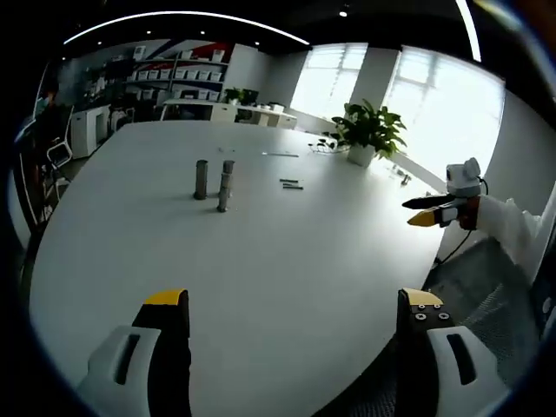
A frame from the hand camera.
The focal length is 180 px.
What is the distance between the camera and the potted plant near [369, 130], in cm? 86.1 cm.
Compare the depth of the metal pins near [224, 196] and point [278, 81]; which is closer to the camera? The metal pins near [224, 196].
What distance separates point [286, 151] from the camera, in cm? 69.8 cm.
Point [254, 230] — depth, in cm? 25.6 cm.
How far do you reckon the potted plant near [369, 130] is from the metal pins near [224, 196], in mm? 902 mm.
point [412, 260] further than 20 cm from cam Yes.
